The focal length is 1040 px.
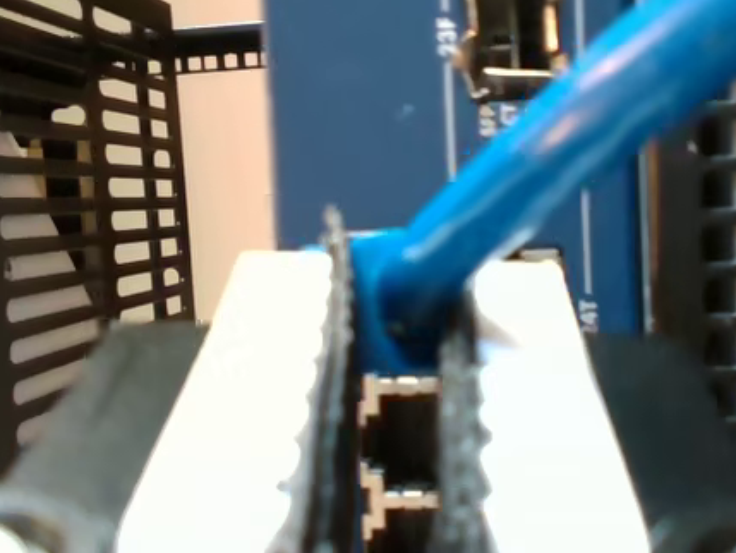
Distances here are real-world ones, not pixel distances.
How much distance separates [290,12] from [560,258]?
45 millimetres

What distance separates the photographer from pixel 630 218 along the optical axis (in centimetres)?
12.6

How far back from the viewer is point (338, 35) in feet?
0.421

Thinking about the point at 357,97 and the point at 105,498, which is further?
the point at 357,97

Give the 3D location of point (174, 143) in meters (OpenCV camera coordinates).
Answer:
(-0.102, -0.070, 0.560)

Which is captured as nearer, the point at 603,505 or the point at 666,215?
the point at 603,505

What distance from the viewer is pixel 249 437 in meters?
0.079

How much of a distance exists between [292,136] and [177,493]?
66 mm

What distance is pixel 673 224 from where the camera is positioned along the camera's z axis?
4.56 inches

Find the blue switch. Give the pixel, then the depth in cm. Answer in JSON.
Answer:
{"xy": [364, 50], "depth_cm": 12.8}

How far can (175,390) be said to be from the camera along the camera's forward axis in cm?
8.5

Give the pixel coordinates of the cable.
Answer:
[639,71]

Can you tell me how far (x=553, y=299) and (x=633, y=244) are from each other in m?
0.030

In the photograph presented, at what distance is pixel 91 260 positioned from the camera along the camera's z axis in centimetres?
44.1

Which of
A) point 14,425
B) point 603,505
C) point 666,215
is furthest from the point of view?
point 14,425

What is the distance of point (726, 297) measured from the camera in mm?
116

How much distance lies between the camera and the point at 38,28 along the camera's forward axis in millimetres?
422

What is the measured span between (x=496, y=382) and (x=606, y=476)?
0.015m

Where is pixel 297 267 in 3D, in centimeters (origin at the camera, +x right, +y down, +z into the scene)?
(-0.7, -0.1, 10.7)
